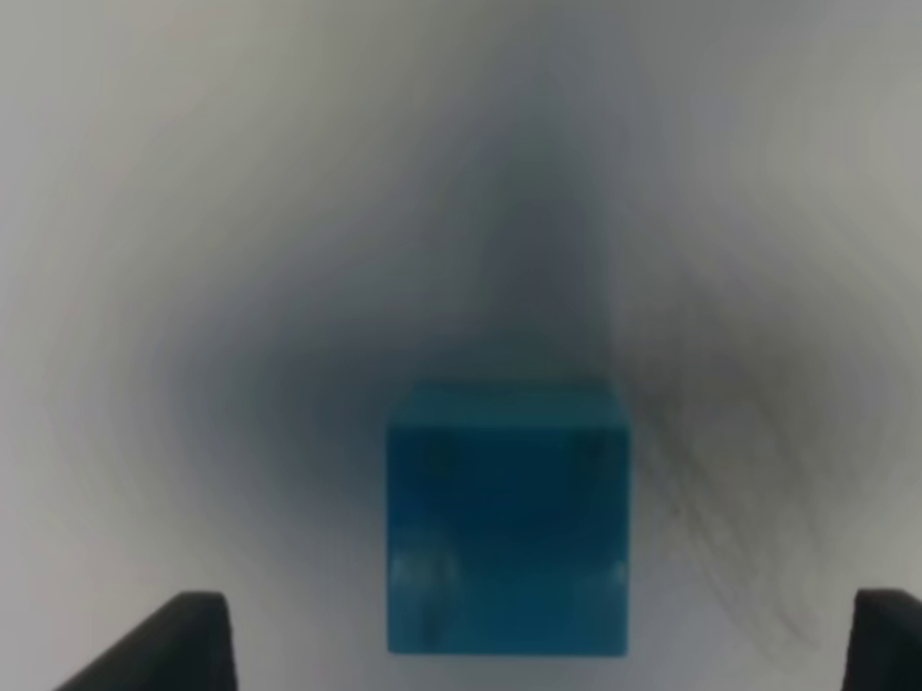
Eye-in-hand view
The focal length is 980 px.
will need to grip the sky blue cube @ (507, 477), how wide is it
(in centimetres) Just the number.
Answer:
4.1
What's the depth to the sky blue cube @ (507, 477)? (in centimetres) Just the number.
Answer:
16.4
